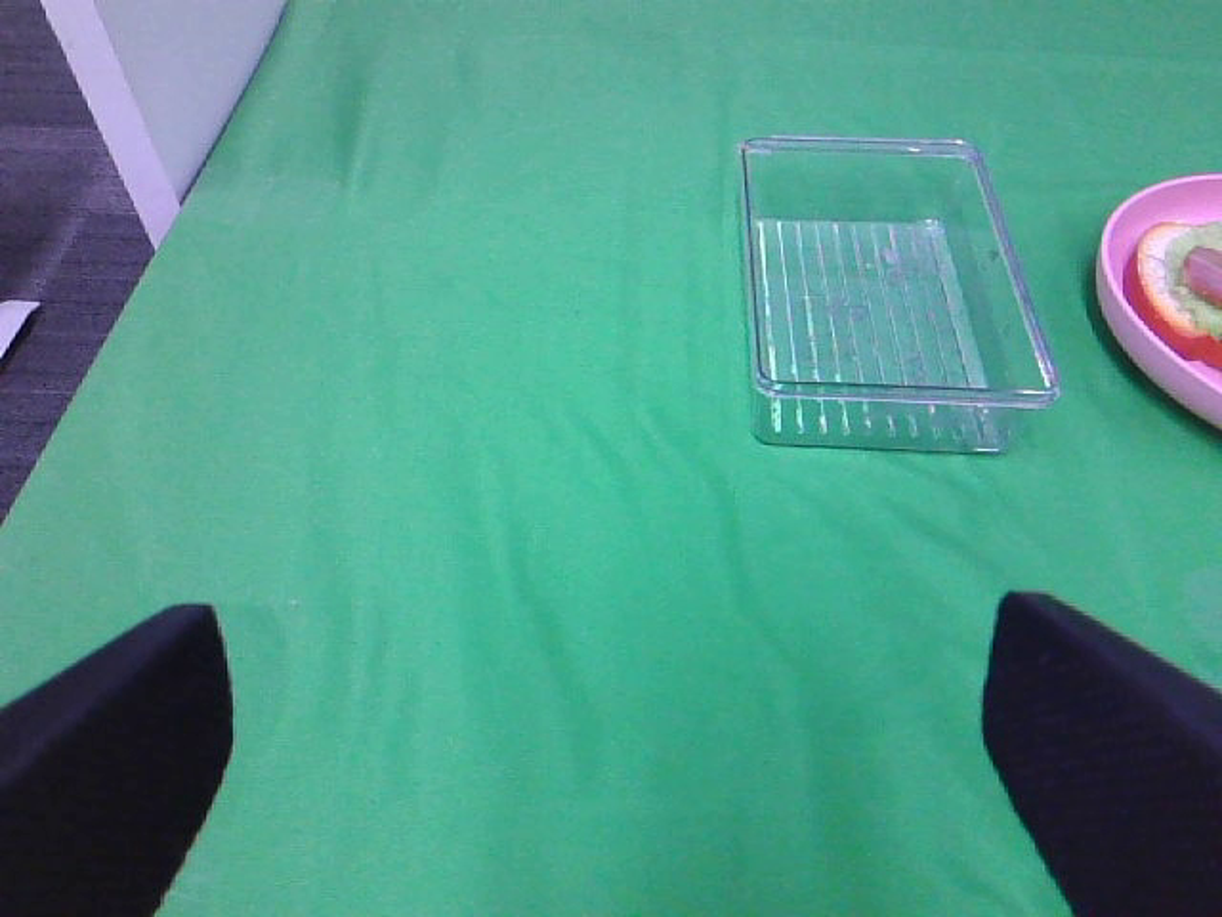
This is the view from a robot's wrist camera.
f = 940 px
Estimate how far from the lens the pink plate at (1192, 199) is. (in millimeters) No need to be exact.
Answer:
546 mm
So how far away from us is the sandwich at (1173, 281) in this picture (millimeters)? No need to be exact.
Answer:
495 mm
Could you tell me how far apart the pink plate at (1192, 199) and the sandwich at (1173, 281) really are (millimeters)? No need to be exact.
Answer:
85 mm
